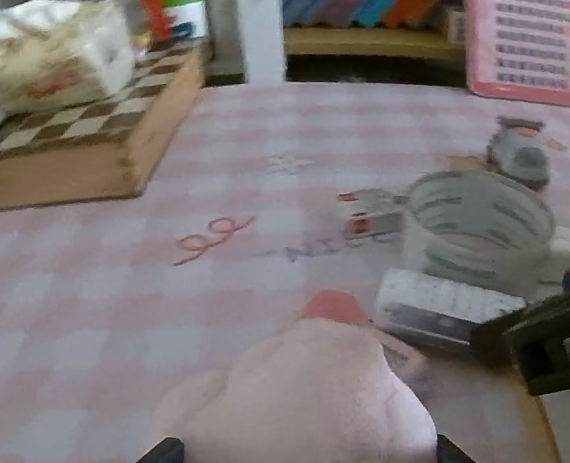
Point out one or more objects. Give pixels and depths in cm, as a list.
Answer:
- pink plush toy (306,454): 11.1 cm

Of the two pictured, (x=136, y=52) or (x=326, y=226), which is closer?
(x=326, y=226)

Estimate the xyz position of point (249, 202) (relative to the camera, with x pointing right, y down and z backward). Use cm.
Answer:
(-2.4, -2.0, -35.9)

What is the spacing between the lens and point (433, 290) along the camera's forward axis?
9.19 inches

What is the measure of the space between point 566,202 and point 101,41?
0.39m

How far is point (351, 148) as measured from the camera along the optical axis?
0.42m

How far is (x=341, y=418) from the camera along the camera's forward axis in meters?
0.11

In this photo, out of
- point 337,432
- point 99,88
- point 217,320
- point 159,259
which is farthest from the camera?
point 99,88

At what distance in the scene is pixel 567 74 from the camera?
504mm

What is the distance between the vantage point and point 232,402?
0.12 m

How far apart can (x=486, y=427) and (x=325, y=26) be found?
530mm

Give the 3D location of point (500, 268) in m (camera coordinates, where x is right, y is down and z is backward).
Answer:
(0.109, 0.016, -0.248)

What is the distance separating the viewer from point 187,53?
1.717 ft

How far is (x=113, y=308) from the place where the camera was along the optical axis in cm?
28.2

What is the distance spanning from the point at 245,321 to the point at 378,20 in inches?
18.36

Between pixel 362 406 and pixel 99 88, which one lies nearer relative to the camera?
pixel 362 406

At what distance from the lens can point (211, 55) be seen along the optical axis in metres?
0.61

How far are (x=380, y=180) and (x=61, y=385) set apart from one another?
0.839 feet
